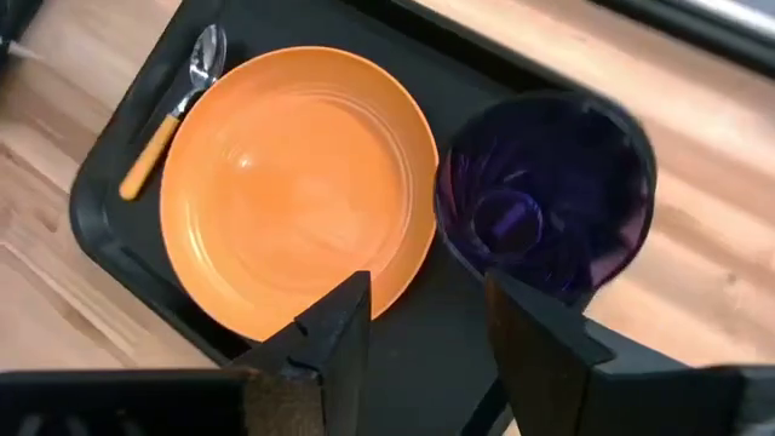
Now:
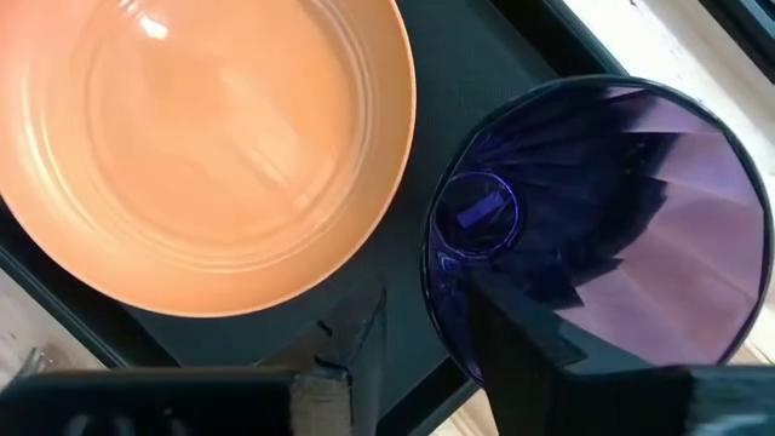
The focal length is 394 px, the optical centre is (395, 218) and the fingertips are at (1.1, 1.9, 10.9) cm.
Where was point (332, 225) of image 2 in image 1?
[387, 273]
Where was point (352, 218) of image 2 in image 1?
[403, 264]
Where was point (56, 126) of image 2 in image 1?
[203, 231]
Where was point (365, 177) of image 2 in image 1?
[410, 230]
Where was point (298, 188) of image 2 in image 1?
[361, 251]
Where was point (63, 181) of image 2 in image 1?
[209, 260]
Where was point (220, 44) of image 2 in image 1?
[294, 160]
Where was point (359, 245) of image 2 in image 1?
[407, 283]
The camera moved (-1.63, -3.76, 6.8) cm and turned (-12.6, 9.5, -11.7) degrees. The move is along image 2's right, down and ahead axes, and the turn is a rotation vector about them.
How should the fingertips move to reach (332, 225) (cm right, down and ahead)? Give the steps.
Match in image 1: (387, 273)
Lens distortion: small
Corrected for the turn = (387, 273) rotated by (12.6, -9.5, 11.7) degrees = (319, 177)
Parallax in y = 177 − 225 = -48 px
Pixels from centre = 177 − 218 = -41 px
Depth = (focal length × move down − pixels from centre × move ahead) / parallax = (394 × (-3.76) − (-41) × 6.8) / (-48) = (-1481.44 − (-278.8)) / (-48) = -1202.64 / (-48) = 25.1 cm
Right of the camera = (x − centre x) × depth / focal length = (332 − 395) × 25.1 / 394 = -4.0 cm
Down from the camera = (y − centre y) × depth / focal length = (225 − 218) × 25.1 / 394 = 0.4 cm
Offset = (right, down, depth) − fingertips = (-4.0, 0.4, 25.1) − (1.1, 1.9, 10.9) = (-5.1, -1.5, 14.2) cm
Between the fingers? no
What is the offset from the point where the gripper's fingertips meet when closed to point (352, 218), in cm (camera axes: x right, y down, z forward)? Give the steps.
Match in image 1: (403, 264)
Lens distortion: small
Corrected for the turn = (403, 264) rotated by (12.6, -9.5, 11.7) degrees = (337, 171)
Parallax in y = 171 − 218 = -47 px
Pixels from centre = 171 − 218 = -47 px
Depth = (focal length × move down − pixels from centre × move ahead) / parallax = (394 × (-3.76) − (-47) × 6.8) / (-47) = (-1481.44 − (-319.6)) / (-47) = -1161.84 / (-47) = 24.7 cm
Right of the camera = (x − centre x) × depth / focal length = (352 − 395) × 24.7 / 394 = -2.7 cm
Down from the camera = (y − centre y) × depth / focal length = (218 − 218) × 24.7 / 394 = 0.0 cm
Offset = (right, down, depth) − fingertips = (-2.7, 0.0, 24.7) − (1.1, 1.9, 10.9) = (-3.8, -1.9, 13.8) cm
Between the fingers? no
